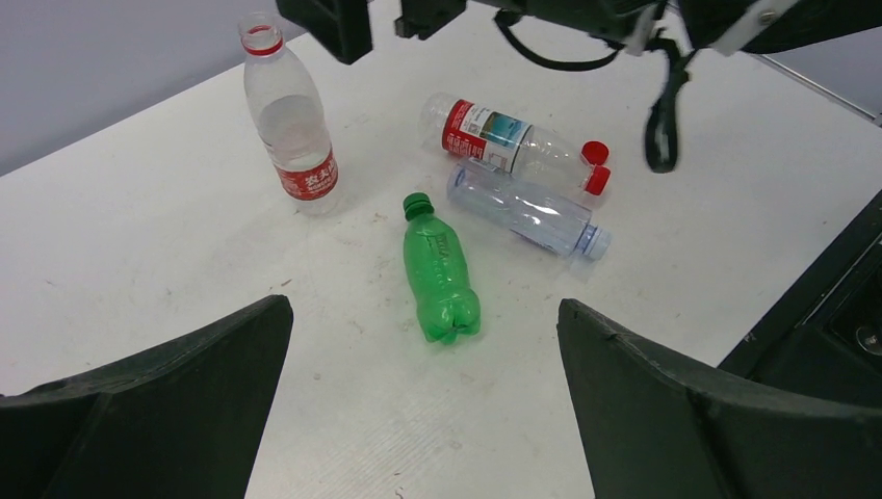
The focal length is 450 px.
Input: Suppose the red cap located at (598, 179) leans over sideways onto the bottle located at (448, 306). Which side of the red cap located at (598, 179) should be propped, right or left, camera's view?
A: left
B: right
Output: A
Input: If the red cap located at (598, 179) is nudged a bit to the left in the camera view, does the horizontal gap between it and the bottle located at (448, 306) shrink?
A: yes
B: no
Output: A
